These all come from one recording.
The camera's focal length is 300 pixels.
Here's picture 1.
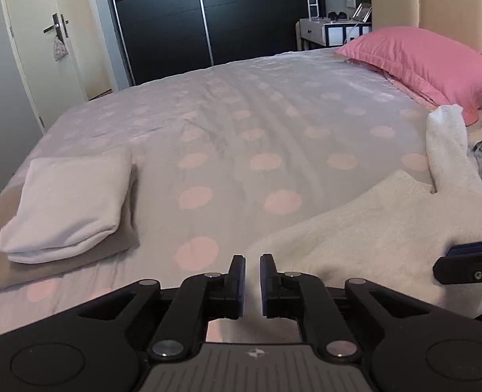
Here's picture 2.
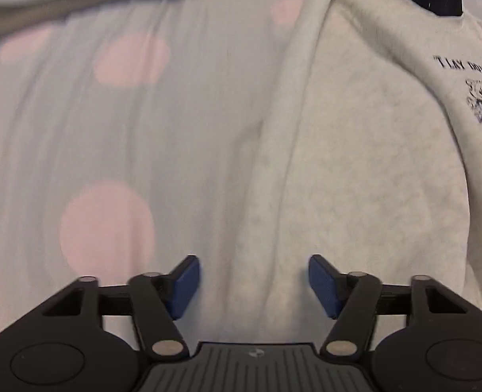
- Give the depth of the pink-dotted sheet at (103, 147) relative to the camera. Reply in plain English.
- In camera coordinates, the pink-dotted sheet at (103, 147) has a depth of 20.0 cm.
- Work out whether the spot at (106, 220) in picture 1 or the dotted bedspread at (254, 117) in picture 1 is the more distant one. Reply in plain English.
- Between the dotted bedspread at (254, 117) in picture 1 and the spot at (106, 220) in picture 1, the one that lies farther from the camera is the dotted bedspread at (254, 117) in picture 1.
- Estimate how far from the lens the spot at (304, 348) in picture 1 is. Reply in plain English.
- The image puts the spot at (304, 348) in picture 1 at a depth of 6.1 cm.
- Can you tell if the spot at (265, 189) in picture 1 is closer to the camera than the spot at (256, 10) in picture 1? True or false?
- True
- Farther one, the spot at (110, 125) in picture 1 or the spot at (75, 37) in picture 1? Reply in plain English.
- Of the two, the spot at (110, 125) in picture 1 and the spot at (75, 37) in picture 1, the farther is the spot at (75, 37) in picture 1.
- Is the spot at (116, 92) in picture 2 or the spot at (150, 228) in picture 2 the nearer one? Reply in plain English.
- Of the spot at (150, 228) in picture 2 and the spot at (116, 92) in picture 2, the one nearer the lens is the spot at (150, 228) in picture 2.
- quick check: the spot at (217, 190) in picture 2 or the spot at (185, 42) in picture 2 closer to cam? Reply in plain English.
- Checking the spot at (217, 190) in picture 2 against the spot at (185, 42) in picture 2, the one with less depth is the spot at (217, 190) in picture 2.
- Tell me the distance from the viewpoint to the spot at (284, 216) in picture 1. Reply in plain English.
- The spot at (284, 216) in picture 1 is at a depth of 51.9 cm.
